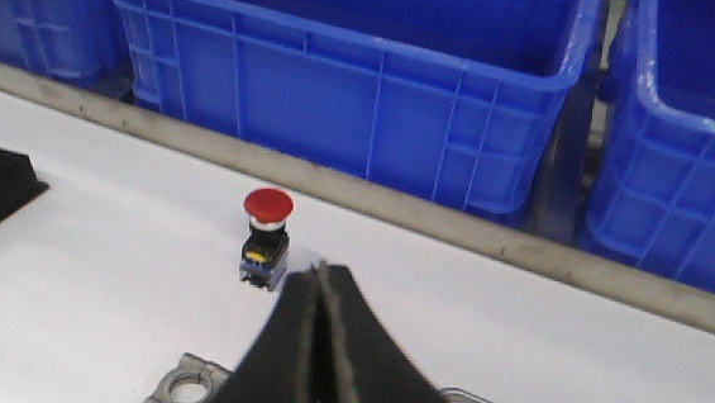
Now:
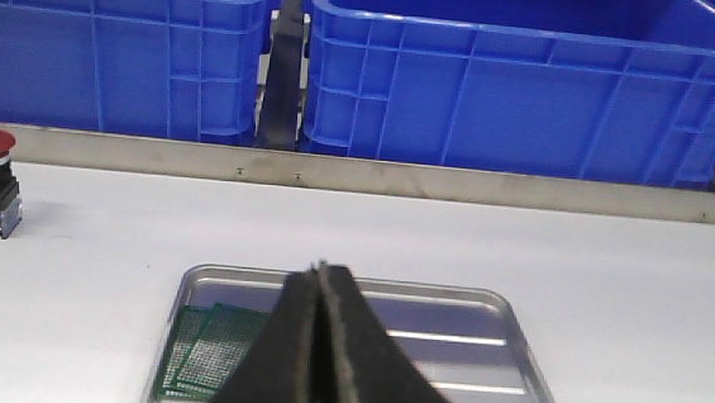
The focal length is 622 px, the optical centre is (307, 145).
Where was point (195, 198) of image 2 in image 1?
[450, 274]
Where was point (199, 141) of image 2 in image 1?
[464, 211]
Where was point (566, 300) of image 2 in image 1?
out of view
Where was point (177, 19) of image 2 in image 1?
[468, 90]
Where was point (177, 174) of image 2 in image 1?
[434, 235]
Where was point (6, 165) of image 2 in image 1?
[282, 228]
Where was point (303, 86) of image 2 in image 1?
[592, 146]
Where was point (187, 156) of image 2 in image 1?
[448, 221]
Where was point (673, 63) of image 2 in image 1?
out of view
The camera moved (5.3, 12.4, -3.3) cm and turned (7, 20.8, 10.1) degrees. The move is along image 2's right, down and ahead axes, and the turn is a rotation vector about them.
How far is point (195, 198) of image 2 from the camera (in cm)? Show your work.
In image 1: (450, 274)
Lens distortion: small
Without the rotation = (450, 274) rotated by (-7, -20.8, -10.1) degrees = (250, 344)
Parallax in y = 344 - 198 = 146 px
Pixels from centre = 344 - 145 = 199 px
Depth = (focal length * move down - pixels from centre * move ahead) / parallax = (622 * 12.4 - 199 * (-3.3)) / 146 = (7712.8 - (-656.7)) / 146 = 8369.5 / 146 = 57.3 cm
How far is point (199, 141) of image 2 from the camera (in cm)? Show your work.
In image 1: (464, 211)
Lens distortion: small
Without the rotation = (464, 211) rotated by (-7, -20.8, -10.1) degrees = (252, 278)
Parallax in y = 278 - 141 = 137 px
Pixels from centre = 278 - 145 = 133 px
Depth = (focal length * move down - pixels from centre * move ahead) / parallax = (622 * 12.4 - 133 * (-3.3)) / 137 = (7712.8 - (-438.9)) / 137 = 8151.7 / 137 = 59.5 cm
